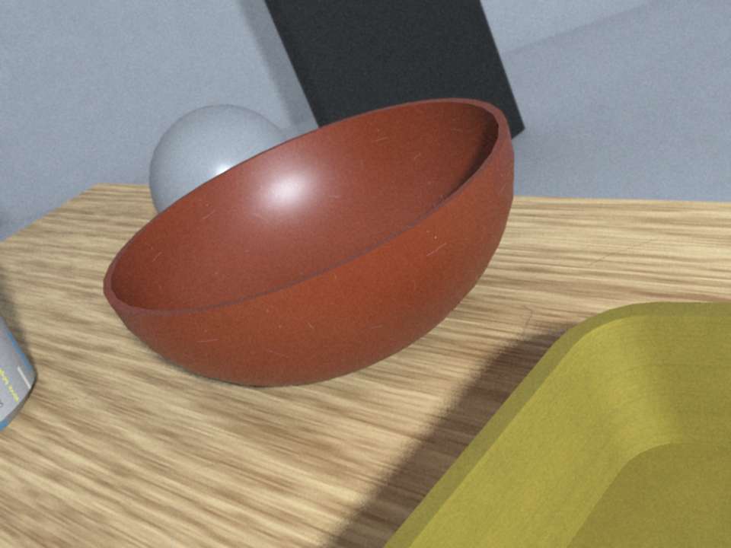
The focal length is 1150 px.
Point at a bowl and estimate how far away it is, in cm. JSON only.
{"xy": [317, 227], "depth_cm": 45.5}
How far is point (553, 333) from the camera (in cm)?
35.2
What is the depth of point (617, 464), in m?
0.276
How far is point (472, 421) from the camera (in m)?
0.327
